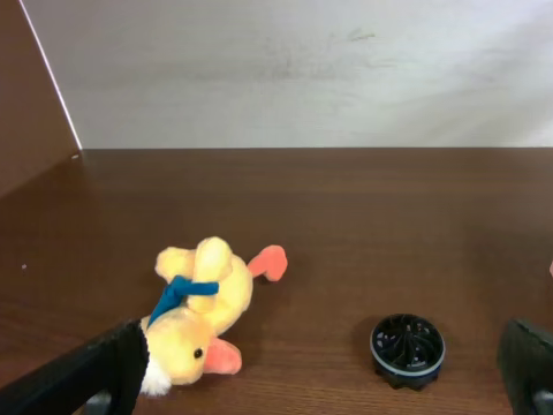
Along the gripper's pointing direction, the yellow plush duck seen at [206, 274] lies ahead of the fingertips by 6.1 in.
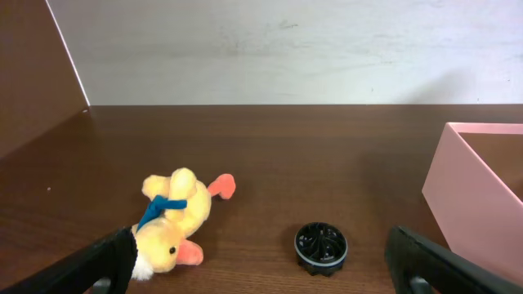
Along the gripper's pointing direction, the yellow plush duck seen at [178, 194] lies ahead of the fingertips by 6.1 in.
